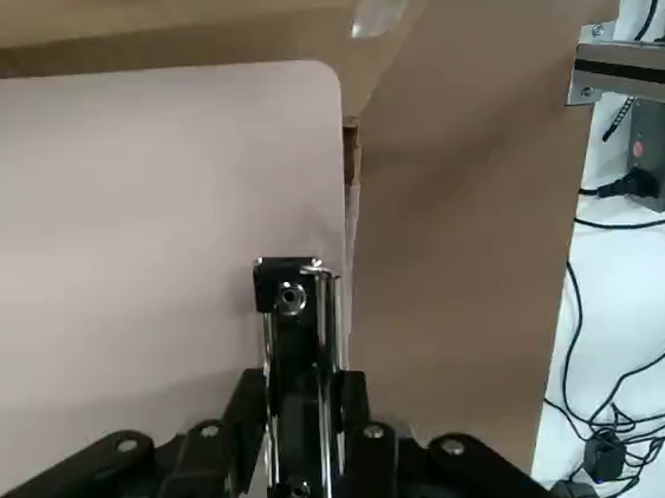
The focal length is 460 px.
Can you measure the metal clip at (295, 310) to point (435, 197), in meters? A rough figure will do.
About 0.39 m
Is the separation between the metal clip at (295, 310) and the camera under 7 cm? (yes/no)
No
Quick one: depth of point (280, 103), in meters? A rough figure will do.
About 0.14 m
